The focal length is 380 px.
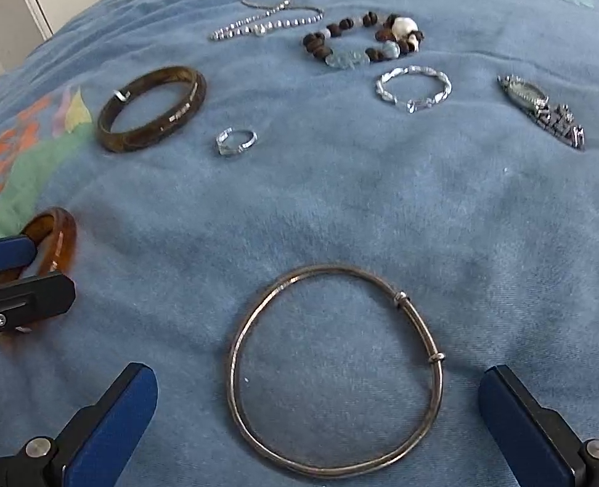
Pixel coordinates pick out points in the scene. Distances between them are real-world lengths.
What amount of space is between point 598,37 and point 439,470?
1.071 feet

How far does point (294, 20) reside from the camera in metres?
0.244

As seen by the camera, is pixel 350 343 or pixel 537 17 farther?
pixel 537 17

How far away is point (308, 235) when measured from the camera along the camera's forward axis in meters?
0.139

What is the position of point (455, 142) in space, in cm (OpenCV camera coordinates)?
(6.7, -4.4, 14.9)

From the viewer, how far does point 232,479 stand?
97mm

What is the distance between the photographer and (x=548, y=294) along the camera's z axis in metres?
0.104

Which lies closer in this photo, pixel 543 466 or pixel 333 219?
pixel 543 466

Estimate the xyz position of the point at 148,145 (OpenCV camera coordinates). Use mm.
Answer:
(-84, -54, 194)

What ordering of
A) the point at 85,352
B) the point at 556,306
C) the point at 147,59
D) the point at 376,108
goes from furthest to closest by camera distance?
the point at 147,59 → the point at 376,108 → the point at 85,352 → the point at 556,306

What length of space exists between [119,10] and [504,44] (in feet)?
1.509

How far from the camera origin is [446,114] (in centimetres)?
16.0

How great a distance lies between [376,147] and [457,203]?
1.73 inches

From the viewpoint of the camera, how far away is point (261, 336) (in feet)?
0.405

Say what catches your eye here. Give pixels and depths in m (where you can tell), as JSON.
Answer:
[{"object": "blue bedspread", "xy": [495, 232], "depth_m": 0.122}, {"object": "thin silver bangle", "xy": [338, 372]}]

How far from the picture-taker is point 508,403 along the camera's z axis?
3.15 inches

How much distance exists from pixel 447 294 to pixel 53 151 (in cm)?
25.3

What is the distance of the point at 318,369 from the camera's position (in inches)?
4.45
